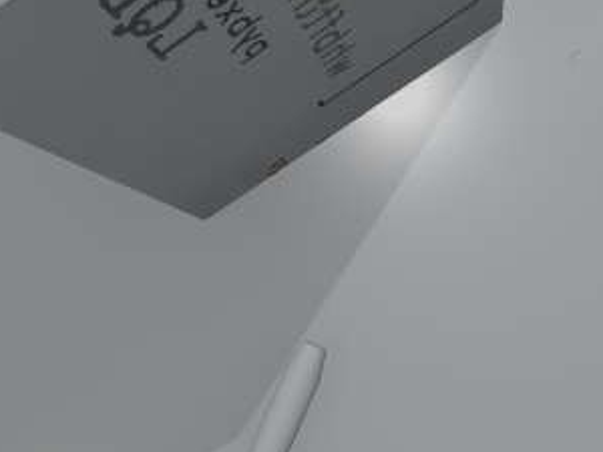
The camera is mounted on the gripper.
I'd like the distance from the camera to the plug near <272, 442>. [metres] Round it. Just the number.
0.15
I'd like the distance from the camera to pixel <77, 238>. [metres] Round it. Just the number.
0.17
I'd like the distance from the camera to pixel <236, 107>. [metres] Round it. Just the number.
0.12
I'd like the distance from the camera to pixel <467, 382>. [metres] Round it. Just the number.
0.15
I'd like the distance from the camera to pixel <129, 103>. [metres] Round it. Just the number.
0.10
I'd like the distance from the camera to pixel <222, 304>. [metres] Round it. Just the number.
0.16
